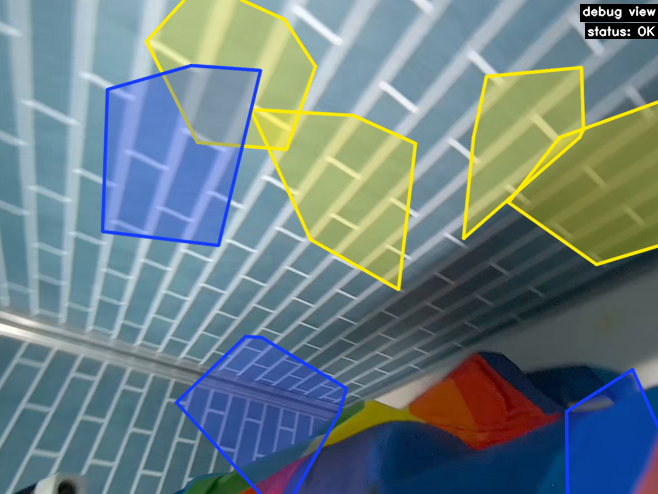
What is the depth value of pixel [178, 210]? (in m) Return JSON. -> {"answer_m": 0.498}
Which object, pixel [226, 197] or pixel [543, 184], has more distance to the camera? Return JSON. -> {"answer": "pixel [226, 197]"}
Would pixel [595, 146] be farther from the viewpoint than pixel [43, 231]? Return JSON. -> {"answer": false}
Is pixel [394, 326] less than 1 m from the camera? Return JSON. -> {"answer": true}
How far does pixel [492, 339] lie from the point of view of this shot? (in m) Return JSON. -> {"answer_m": 0.591}
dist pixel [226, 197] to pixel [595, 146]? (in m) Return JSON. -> {"answer_m": 0.396}
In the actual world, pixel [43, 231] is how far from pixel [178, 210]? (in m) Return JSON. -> {"answer_m": 0.208}
